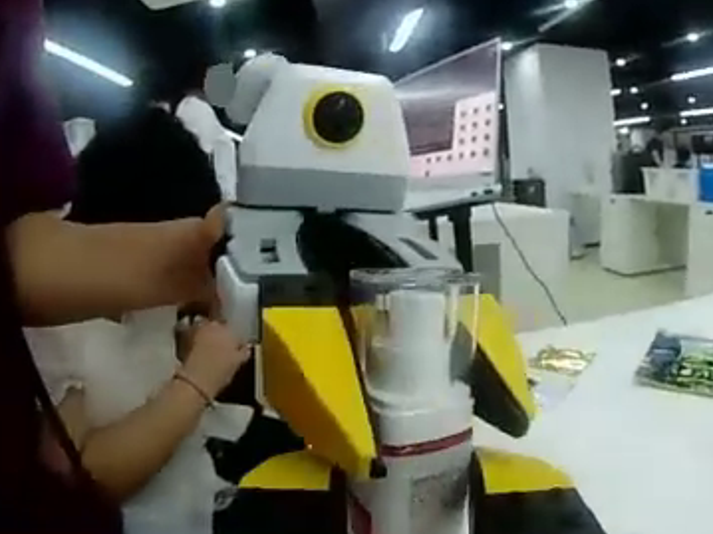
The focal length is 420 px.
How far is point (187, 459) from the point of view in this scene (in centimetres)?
57.0

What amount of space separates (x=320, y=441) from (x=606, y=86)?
17.200 ft

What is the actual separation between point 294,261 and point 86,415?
438mm

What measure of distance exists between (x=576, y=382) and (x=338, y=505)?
363 millimetres

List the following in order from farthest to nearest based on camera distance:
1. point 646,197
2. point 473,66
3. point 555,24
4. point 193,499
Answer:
point 555,24 > point 646,197 > point 473,66 > point 193,499

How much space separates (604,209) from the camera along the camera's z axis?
126.99 inches

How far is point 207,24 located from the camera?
337.5cm

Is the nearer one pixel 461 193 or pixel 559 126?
pixel 461 193

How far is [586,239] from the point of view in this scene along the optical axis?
399.5cm

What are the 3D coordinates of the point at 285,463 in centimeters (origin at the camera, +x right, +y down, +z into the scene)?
(-1.9, 4.8, 9.5)

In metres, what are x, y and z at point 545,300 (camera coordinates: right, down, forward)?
(0.932, 0.169, 1.933)

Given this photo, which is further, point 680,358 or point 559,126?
point 559,126

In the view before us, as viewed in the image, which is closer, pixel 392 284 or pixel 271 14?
pixel 392 284

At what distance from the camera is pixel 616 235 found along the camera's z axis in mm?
3103

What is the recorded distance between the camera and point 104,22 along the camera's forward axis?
2.84 m

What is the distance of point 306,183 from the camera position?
174mm

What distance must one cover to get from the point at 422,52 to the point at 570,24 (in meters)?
1.84

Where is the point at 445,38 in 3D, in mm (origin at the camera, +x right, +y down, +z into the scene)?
(976, -2678, 4311)

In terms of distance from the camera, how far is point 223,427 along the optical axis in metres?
0.71

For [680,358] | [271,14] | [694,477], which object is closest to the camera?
[694,477]

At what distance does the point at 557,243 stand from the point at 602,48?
3.85m

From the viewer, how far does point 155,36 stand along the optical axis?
3.38 meters

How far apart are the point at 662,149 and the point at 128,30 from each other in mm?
6217
